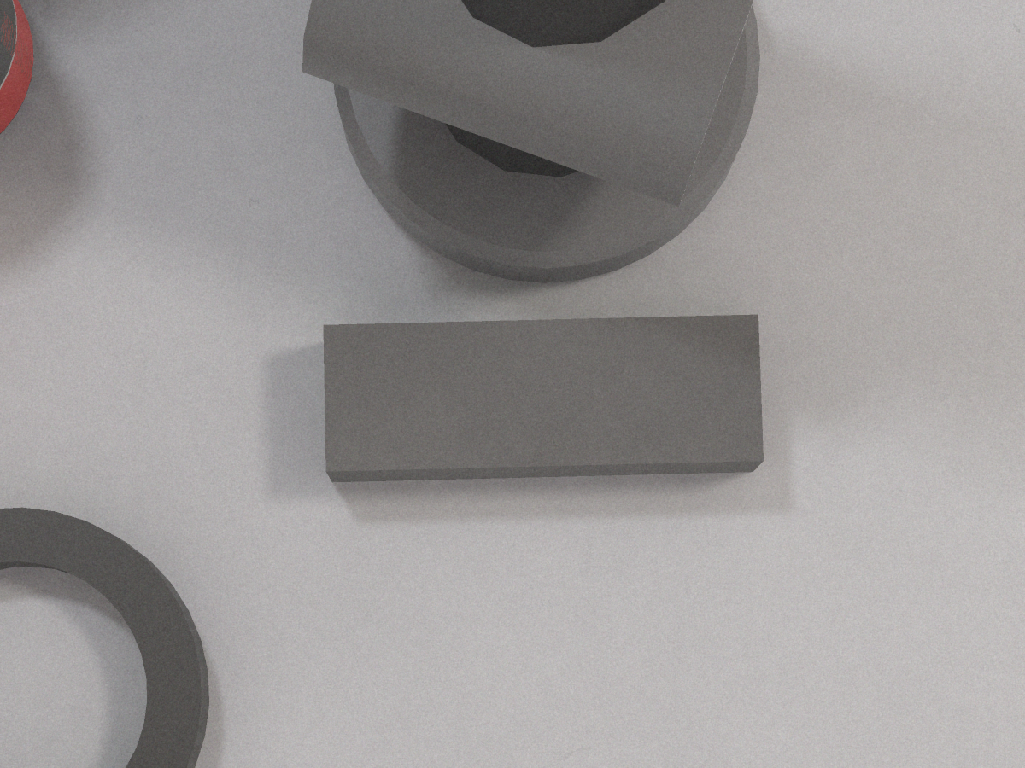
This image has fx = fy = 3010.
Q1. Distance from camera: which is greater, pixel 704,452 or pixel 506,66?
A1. pixel 704,452

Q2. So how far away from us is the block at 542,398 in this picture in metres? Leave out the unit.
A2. 0.849

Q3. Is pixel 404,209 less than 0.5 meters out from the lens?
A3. no

